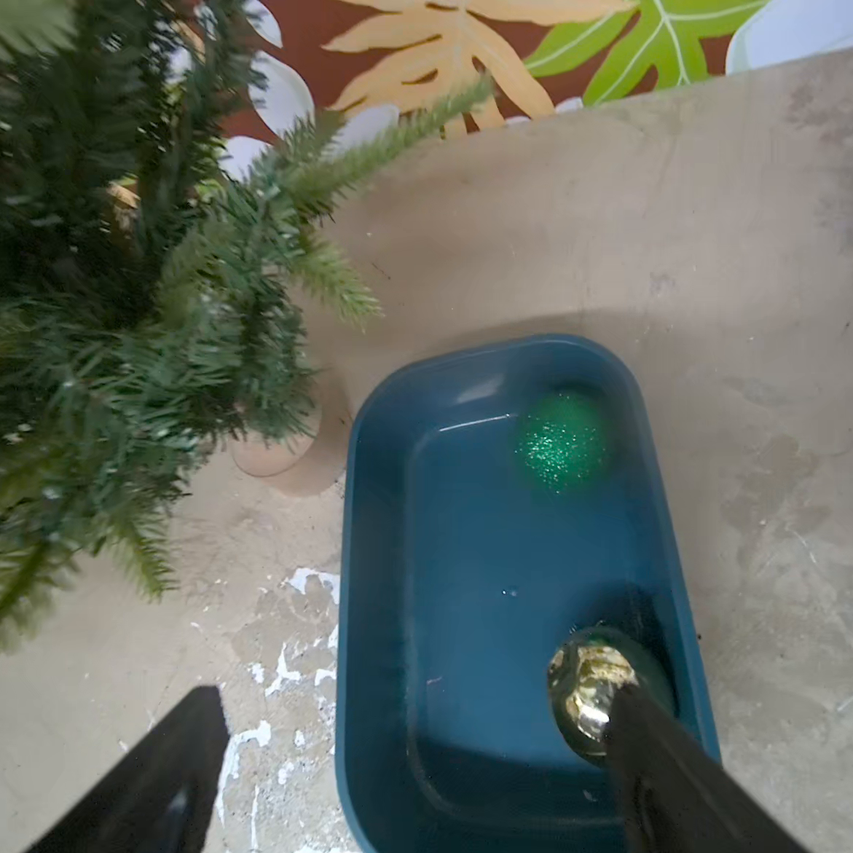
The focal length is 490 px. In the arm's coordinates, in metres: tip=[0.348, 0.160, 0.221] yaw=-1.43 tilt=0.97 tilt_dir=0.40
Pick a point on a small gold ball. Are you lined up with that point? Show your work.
Small gold ball: at (586, 685)
Spot straight below the gripper: (545, 707)
Offset right in the image ≈ 0.025 m
Offset up in the image ≈ 0.009 m
Image right, in the arm's axes = (cos(yaw), sin(yaw)) = (cos(-1.43), sin(-1.43)) = (0.140, -0.990)
Image up, in the arm's axes = (-sin(yaw), cos(yaw)) = (0.990, 0.140)
Move = offset right * image right + offset up * image up = 0.025 * (0.140, -0.990) + 0.009 * (0.990, 0.140) = (0.012, -0.023) m
Target = tip + move = (0.348, 0.160) + (0.012, -0.023) = (0.360, 0.137) m
Length of the move = sqrt(0.012^2 + (-0.023)^2) = 0.026 m
Lined up (within 0.02 m)? 0.026 >= 0.02, so no
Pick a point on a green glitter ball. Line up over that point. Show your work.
Green glitter ball: at (561, 443)
Spot straight below the gripper: (545, 707)
Offset right in the image ≈ 0.028 m
Offset up in the image ≈ 0.123 m
Image right, in the arm's axes = (cos(yaw), sin(yaw)) = (cos(-1.43), sin(-1.43)) = (0.140, -0.990)
Image up, in the arm's axes = (-sin(yaw), cos(yaw)) = (0.990, 0.140)
Move = offset right * image right + offset up * image up = 0.028 * (0.140, -0.990) + 0.123 * (0.990, 0.140) = (0.126, -0.010) m
Target = tip + move = (0.348, 0.160) + (0.126, -0.010) = (0.474, 0.150) m
Length of the move = sqrt(0.126^2 + (-0.010)^2) = 0.126 m
Lined up before moving (within 0.02 m)? 0.126 >= 0.02, so no
